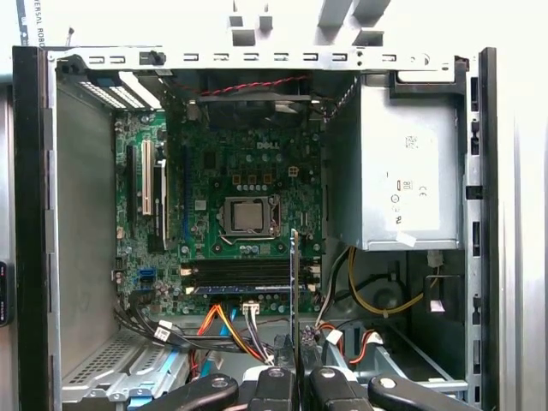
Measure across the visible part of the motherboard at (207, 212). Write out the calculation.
Physical span ≈ 24.5 cm
Edge pixels: (116, 212), (321, 214)
Span in pixels = √((321 − 116)² + (214 − 212)²) = 205 px
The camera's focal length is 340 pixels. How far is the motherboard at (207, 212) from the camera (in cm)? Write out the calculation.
Distance from the camera = focal length × physical span ÷ span in pixels = 340 × 24.5 ÷ 205 = 40.6 cm
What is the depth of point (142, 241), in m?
0.404
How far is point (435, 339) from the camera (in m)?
0.330
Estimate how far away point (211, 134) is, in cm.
40.7
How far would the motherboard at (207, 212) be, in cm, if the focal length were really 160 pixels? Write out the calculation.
Distance from the camera = focal length × physical span ÷ span in pixels = 160 × 24.5 ÷ 205 = 19.1 cm
